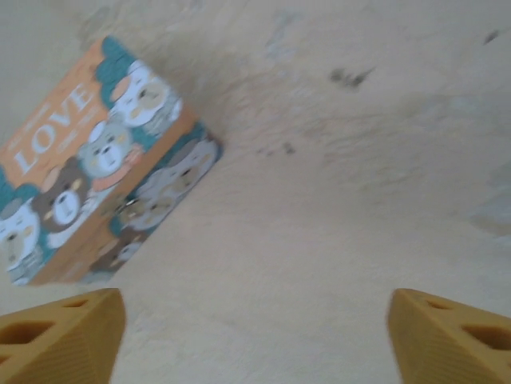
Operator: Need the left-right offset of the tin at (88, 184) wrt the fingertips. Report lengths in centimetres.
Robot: 11.8cm left
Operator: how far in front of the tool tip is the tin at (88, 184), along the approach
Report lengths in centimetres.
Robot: approx. 12.7cm
